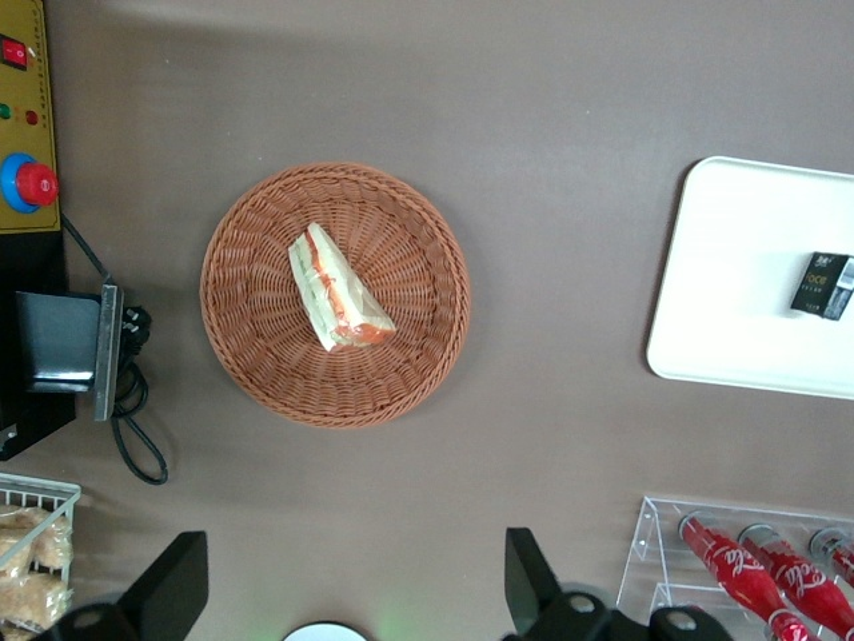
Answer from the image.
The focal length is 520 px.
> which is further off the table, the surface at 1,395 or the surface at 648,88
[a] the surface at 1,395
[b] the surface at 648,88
[a]
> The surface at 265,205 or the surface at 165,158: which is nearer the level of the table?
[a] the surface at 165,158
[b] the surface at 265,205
[a]
